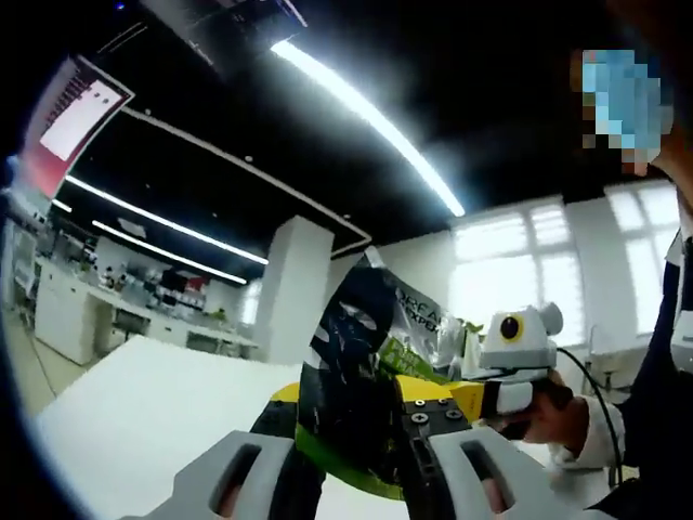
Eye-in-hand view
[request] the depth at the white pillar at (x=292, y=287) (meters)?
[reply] About 2.888m.
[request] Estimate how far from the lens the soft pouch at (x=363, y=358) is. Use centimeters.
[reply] About 10.6cm.
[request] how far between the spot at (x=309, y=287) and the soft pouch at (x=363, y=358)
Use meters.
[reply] About 3.028m.
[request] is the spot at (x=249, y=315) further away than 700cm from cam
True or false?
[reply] False.
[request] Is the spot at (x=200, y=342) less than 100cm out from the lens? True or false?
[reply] False.
